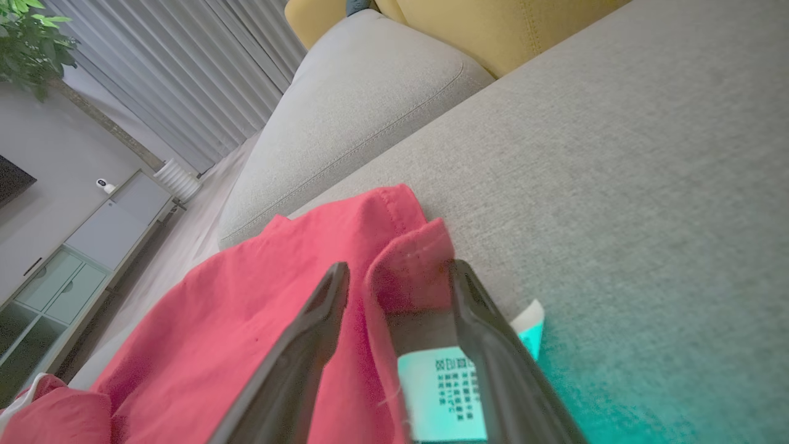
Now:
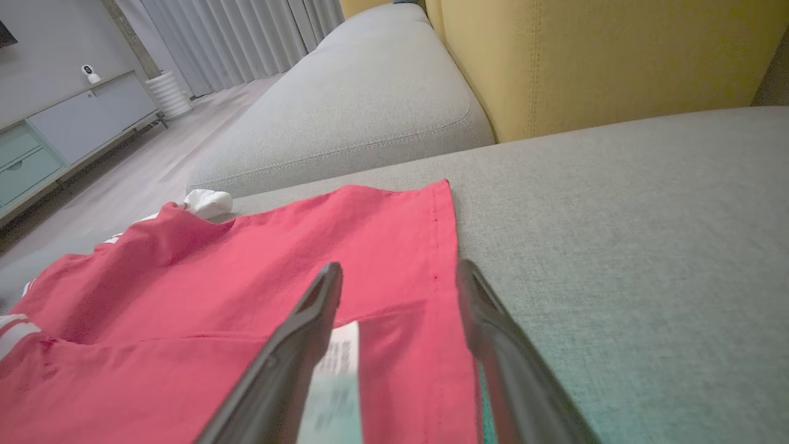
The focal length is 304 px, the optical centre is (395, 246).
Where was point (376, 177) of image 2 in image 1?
[398, 147]
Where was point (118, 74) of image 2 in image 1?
[128, 177]
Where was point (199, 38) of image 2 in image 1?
[186, 120]
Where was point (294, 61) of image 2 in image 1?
[275, 105]
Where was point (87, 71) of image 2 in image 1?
[102, 184]
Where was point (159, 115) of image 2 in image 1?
[175, 200]
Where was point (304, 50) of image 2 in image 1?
[280, 93]
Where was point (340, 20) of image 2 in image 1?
[303, 52]
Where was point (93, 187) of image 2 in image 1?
[139, 284]
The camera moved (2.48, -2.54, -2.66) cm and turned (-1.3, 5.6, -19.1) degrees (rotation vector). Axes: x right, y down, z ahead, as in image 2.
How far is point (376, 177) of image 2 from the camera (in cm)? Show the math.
In image 1: (398, 147)
Lens distortion: small
With the camera's turn undone = (398, 147) rotated by (1.3, -5.6, 19.1) degrees = (402, 141)
Parallax in y = 141 − 177 = -36 px
Pixels from centre = 141 − 246 = -105 px
Depth = (focal length × move down − pixels from centre × move ahead) ÷ parallax = (304 × (-2.54) − (-105) × (-2.66)) ÷ (-36) = (-772.16 − 279.3) ÷ (-36) = -1051.46 ÷ (-36) = 29.2 cm
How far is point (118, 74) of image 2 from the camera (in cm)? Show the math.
In image 1: (128, 177)
Lens distortion: too large to triangulate
Depth by eye ≈ 218.8 cm
